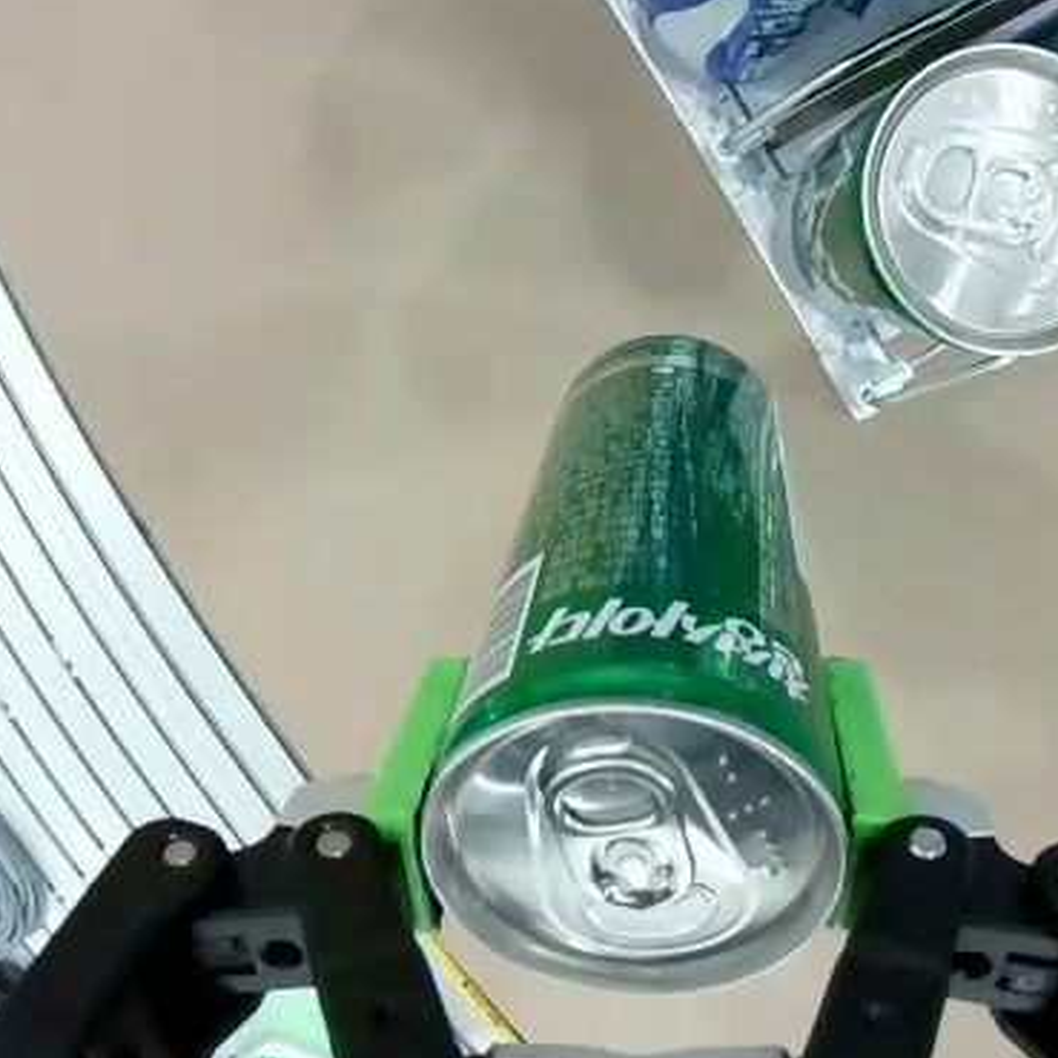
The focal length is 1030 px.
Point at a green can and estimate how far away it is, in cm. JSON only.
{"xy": [632, 830], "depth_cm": 10.7}
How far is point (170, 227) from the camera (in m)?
0.308
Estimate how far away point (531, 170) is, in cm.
30.1
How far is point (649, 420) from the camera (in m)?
0.172
